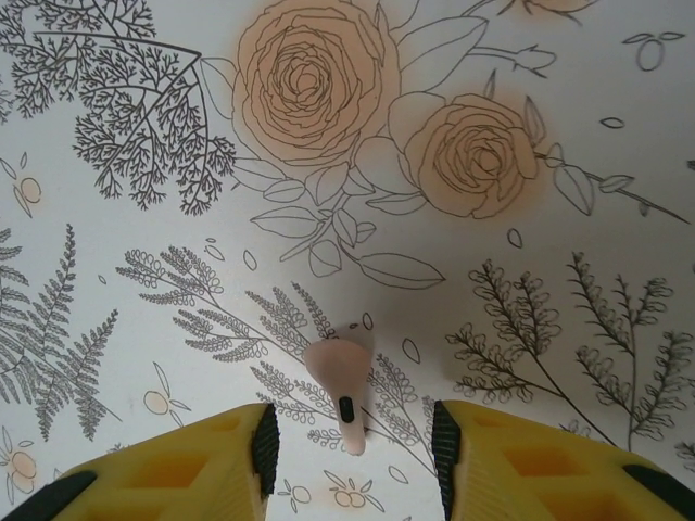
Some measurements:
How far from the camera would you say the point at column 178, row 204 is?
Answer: approx. 0.11 metres
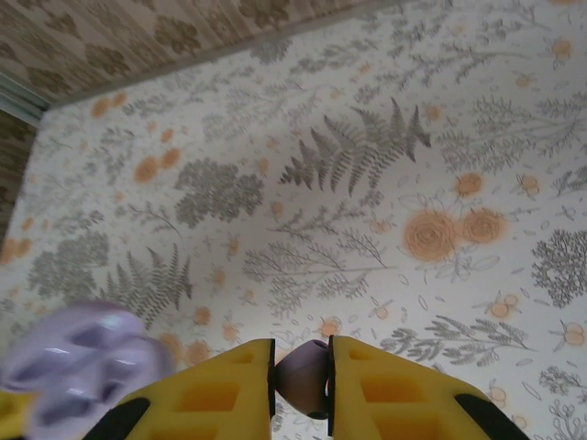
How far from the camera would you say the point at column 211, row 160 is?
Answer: approx. 0.44 metres
